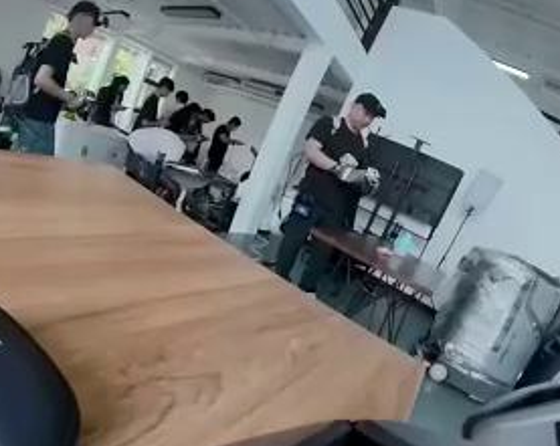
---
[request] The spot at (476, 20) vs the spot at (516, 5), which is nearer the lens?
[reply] spot at (516, 5)
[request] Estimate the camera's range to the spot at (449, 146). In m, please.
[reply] 3.04
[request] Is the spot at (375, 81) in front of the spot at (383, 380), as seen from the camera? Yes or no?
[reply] no
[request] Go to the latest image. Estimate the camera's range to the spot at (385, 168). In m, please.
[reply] 3.33
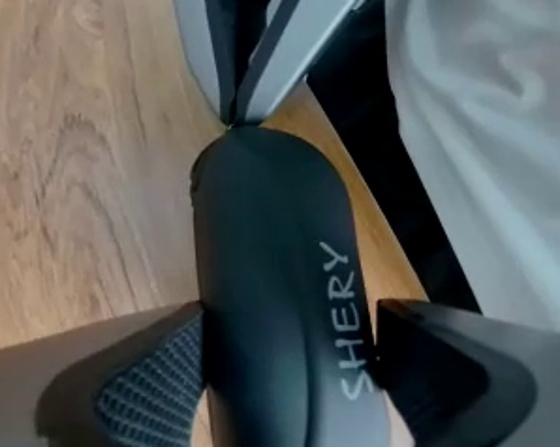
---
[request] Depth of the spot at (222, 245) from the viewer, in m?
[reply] 0.10
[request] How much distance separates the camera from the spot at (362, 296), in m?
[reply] 0.10
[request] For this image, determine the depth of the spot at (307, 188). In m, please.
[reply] 0.10
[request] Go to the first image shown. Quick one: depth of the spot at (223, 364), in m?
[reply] 0.27
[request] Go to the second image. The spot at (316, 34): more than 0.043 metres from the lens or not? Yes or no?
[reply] yes
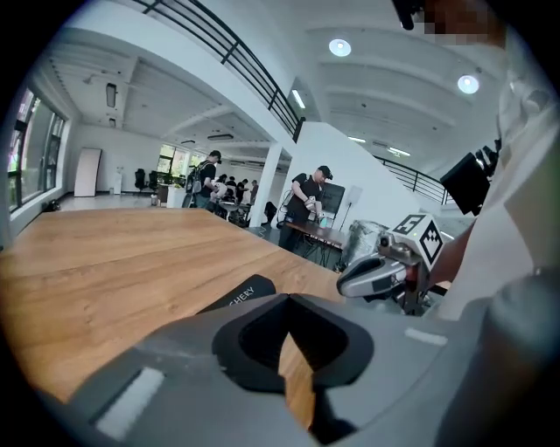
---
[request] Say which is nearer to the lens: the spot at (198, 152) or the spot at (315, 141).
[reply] spot at (315, 141)
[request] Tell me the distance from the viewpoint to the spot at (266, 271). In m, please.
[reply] 0.36
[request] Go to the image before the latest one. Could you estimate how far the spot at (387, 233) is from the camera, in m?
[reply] 0.17
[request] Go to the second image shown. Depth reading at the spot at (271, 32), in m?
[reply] 0.10
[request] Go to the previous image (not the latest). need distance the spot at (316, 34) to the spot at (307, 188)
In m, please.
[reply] 0.07
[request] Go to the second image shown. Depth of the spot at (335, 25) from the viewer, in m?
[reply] 0.10
